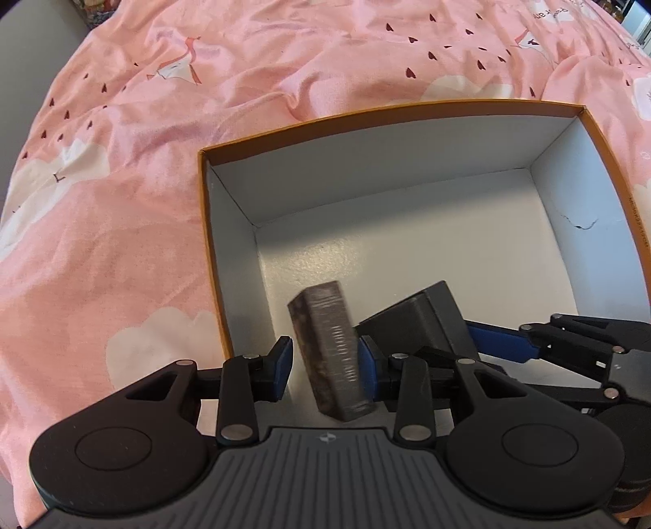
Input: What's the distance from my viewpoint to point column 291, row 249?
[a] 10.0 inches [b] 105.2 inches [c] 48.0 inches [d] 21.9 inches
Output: [a] 10.0 inches
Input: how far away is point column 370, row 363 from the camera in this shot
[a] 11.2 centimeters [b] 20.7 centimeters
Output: [a] 11.2 centimeters
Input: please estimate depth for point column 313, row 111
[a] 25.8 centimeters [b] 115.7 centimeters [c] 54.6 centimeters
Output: [a] 25.8 centimeters
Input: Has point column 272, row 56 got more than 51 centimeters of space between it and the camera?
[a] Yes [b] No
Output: [b] No
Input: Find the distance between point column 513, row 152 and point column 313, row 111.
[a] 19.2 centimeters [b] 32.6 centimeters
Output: [a] 19.2 centimeters
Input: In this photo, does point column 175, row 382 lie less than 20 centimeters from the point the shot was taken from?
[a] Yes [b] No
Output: [a] Yes
